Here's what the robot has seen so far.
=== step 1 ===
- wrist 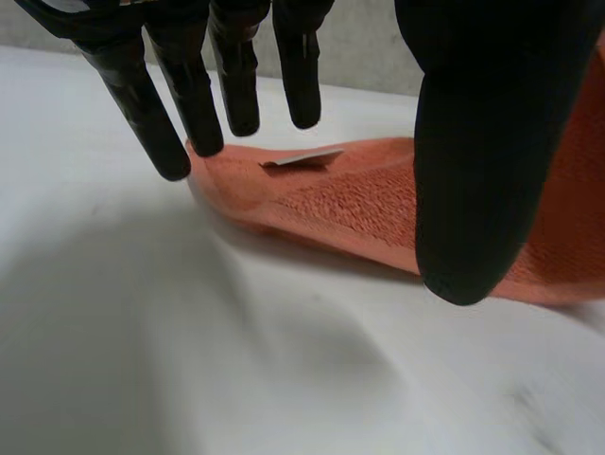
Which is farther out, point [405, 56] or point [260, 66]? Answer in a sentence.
Point [405, 56], it's more distant.
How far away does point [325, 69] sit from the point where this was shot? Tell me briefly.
Somewhere near 74.5 cm.
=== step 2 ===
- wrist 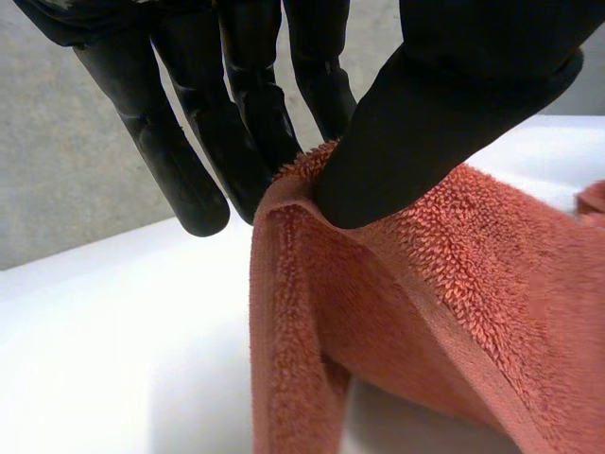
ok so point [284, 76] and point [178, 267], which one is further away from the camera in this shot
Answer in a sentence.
Point [284, 76] sits farther back.
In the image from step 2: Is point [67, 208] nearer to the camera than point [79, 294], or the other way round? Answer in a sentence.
I'd say point [79, 294].
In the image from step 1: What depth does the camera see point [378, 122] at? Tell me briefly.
67.0 cm, roughly.
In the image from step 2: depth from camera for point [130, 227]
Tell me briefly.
67.9 cm, roughly.
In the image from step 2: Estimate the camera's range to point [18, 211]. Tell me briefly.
Approximately 60.7 cm.
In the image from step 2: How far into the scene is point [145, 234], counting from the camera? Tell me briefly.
Somewhere near 65.3 cm.
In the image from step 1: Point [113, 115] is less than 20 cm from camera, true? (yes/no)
No
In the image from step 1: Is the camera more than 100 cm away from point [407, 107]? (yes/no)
No
